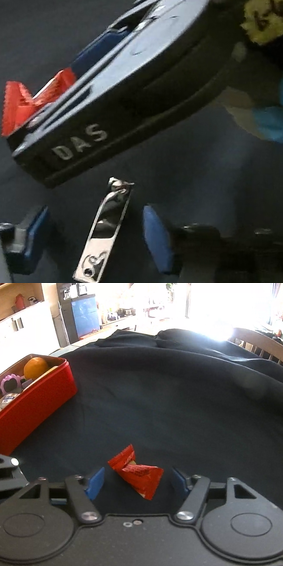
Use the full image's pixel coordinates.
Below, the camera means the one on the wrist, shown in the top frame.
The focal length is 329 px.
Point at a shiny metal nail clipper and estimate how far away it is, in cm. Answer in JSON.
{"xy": [103, 232], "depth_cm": 15.5}
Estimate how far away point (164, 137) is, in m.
0.20
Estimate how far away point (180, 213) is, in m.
0.17
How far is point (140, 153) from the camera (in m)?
0.19
